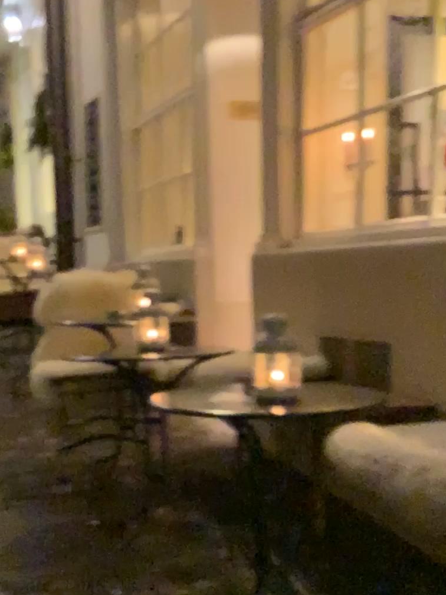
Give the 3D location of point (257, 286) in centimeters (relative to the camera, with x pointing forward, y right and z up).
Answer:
(430, 15, 5)

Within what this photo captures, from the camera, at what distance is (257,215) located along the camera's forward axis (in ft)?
14.8

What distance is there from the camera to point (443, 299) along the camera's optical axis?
3.00 metres

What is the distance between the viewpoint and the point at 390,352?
3.33 m

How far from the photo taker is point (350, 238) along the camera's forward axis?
359cm

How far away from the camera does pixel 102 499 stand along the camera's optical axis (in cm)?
379

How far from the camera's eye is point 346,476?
8.77ft

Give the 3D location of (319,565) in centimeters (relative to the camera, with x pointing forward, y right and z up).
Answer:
(310, 32, -88)

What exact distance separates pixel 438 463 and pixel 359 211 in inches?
68.6

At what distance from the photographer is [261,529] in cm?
242

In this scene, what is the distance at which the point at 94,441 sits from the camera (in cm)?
456

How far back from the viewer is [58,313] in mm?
4464

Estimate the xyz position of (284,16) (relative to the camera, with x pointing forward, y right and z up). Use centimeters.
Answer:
(436, 27, 124)
